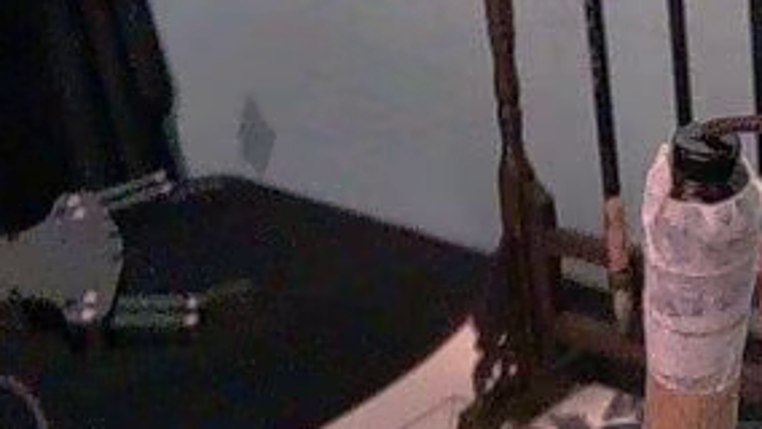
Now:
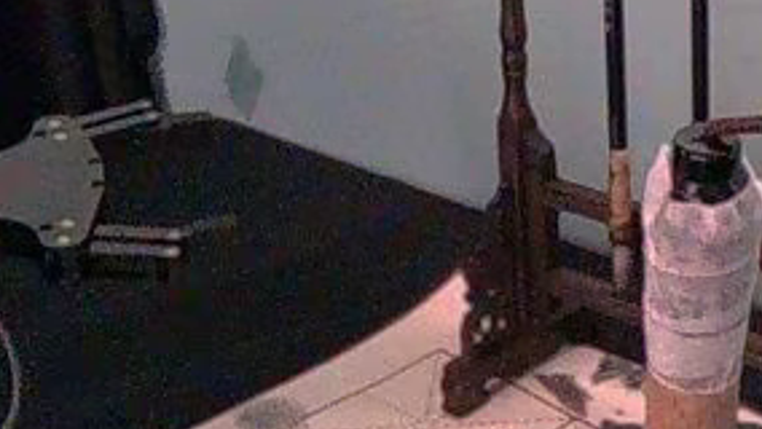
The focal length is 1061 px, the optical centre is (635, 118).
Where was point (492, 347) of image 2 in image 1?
[504, 391]
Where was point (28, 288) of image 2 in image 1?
[56, 362]
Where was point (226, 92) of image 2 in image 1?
[241, 153]
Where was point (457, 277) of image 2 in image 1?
[467, 326]
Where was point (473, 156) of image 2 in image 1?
[476, 208]
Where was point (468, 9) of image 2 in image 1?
[467, 62]
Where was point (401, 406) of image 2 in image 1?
out of view
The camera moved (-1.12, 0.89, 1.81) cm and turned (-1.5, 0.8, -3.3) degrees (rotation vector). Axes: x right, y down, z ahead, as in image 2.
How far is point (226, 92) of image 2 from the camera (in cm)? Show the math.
Match in image 1: (241, 153)
Lens distortion: small
Without the rotation = (241, 153) rotated by (1.5, -0.8, 3.3) degrees = (224, 102)
Shift in y = 102 - 92 = 10 px
Pixels from centre = 102 - 118 = -16 px
Depth = (focal length * move down - pixels from centre * move ahead) / shift = (1061 * 0.89 - (-16) * 1.81) / 10 = (944.29 - (-28.96)) / 10 = 973.25 / 10 = 97.3 cm
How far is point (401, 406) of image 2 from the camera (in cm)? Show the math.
Match in image 1: out of view, so can't triangulate
Depth by eye ≈ 51.8 cm
